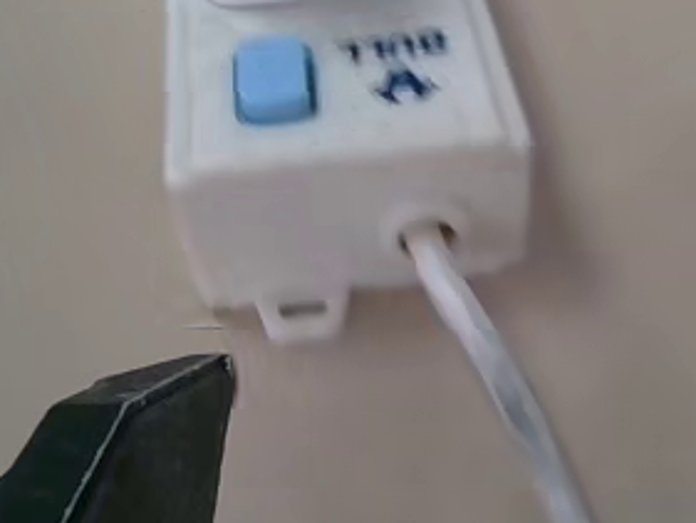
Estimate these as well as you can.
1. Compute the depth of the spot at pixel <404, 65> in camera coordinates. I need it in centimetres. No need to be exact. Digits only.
18
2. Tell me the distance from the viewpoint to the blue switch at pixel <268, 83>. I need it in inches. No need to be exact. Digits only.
7
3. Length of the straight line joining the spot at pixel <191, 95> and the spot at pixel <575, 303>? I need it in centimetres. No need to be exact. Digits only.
8
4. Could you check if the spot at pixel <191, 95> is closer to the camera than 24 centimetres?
yes
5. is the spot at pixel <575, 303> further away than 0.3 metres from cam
no
